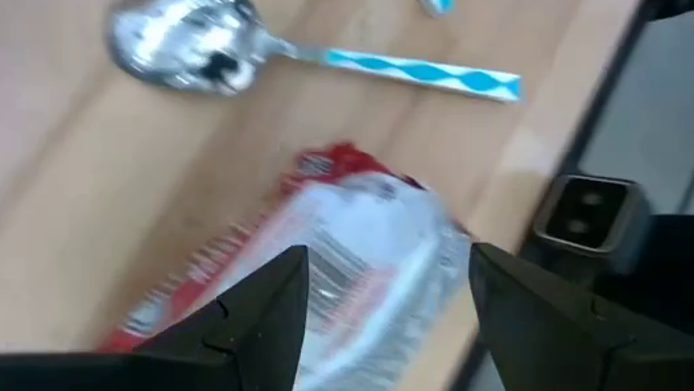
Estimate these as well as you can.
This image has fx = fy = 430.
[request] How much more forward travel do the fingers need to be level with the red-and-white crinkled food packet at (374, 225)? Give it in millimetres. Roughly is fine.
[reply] Looks like 47 millimeters.
